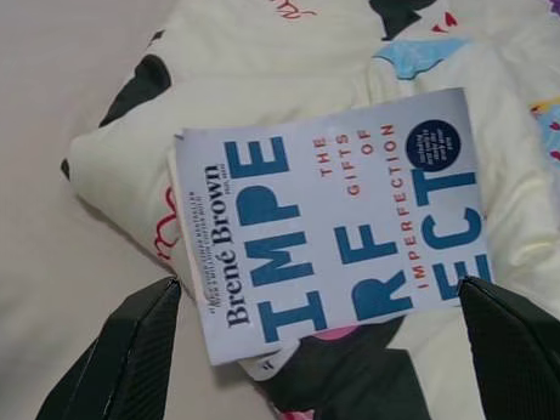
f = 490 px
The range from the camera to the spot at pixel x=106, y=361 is 7.4 centimeters.
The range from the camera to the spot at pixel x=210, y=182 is 30.8 centimeters.
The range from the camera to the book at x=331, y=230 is 32.0 centimeters.
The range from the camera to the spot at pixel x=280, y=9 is 59.0 centimeters.
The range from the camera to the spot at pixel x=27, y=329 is 35.4 centimeters.
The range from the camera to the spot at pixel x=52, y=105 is 51.7 centimeters.
